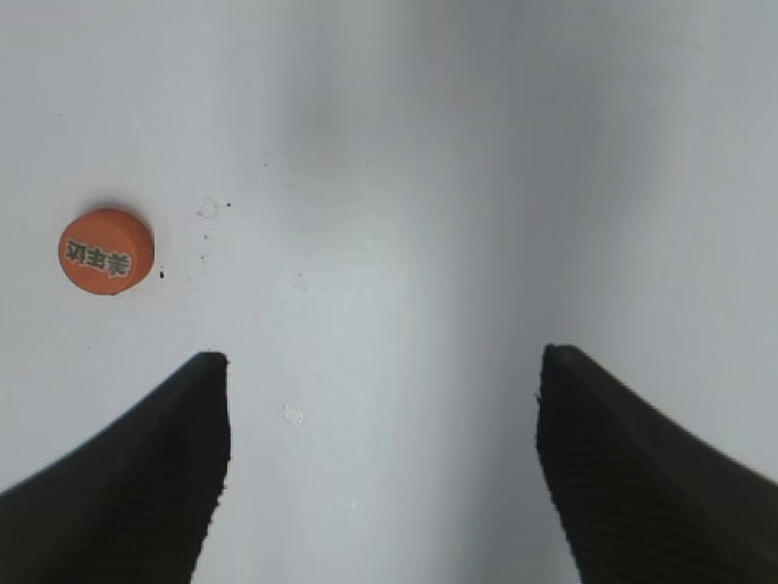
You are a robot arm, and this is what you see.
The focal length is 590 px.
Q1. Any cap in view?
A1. Yes

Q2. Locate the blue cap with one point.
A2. I can't find the blue cap in this picture.

